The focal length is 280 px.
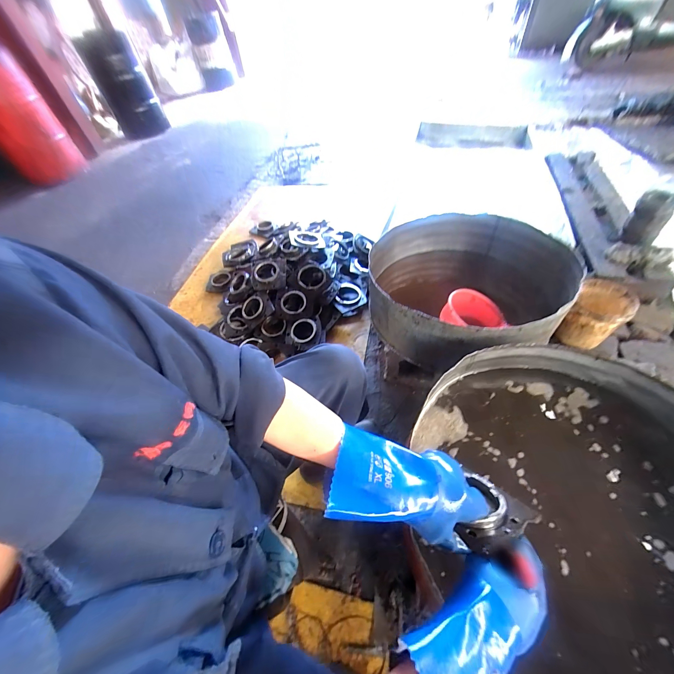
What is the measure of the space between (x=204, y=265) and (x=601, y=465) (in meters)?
1.795

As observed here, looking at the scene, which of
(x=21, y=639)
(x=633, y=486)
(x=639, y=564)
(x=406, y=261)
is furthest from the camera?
(x=406, y=261)

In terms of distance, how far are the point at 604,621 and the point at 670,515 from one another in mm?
214

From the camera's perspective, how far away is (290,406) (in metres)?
0.378

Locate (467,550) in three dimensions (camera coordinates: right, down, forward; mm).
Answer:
(153, 250, 334)

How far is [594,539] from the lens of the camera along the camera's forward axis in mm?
464

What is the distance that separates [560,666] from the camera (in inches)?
15.25

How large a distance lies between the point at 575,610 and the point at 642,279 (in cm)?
113.8

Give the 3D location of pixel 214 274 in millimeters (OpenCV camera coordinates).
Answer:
(-666, -340, 1549)

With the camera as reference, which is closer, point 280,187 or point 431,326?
point 431,326

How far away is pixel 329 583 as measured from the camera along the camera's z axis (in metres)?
0.671

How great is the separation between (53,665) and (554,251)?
3.822 feet

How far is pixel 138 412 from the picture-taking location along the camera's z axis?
0.705 feet

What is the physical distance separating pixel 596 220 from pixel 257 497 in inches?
68.08

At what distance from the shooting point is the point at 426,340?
0.757 m

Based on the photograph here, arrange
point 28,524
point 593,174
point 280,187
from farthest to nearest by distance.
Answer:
point 280,187, point 593,174, point 28,524

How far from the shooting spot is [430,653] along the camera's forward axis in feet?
0.818

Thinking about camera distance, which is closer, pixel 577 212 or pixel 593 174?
pixel 577 212

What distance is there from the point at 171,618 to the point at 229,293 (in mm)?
1273

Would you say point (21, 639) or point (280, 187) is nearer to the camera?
point (21, 639)

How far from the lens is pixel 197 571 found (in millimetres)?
246

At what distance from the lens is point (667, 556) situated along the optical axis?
17.41 inches

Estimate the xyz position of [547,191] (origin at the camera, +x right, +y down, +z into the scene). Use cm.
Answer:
(125.7, -86.9, 169.9)
